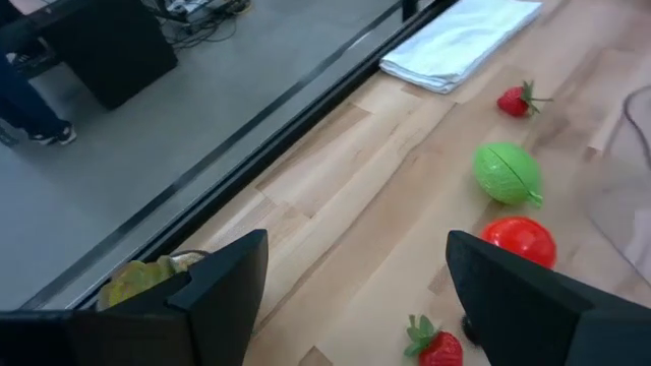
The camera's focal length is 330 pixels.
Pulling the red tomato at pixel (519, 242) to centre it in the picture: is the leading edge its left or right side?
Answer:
left
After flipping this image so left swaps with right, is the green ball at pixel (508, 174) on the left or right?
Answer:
left
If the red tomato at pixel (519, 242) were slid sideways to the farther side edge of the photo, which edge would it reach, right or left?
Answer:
left
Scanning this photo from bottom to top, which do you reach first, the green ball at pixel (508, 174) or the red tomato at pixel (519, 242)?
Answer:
the red tomato
